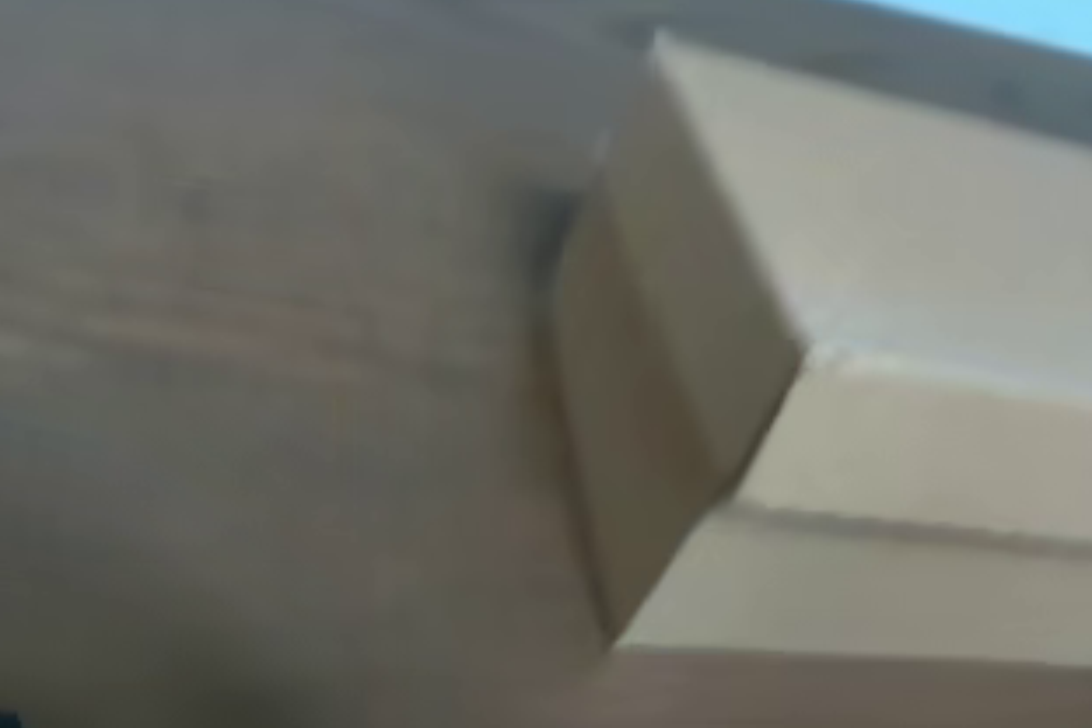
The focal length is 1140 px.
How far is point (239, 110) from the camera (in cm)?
40.0
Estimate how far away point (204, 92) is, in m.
0.40
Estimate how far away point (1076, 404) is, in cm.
23.8
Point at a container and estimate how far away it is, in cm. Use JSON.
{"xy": [1002, 376], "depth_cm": 23.1}
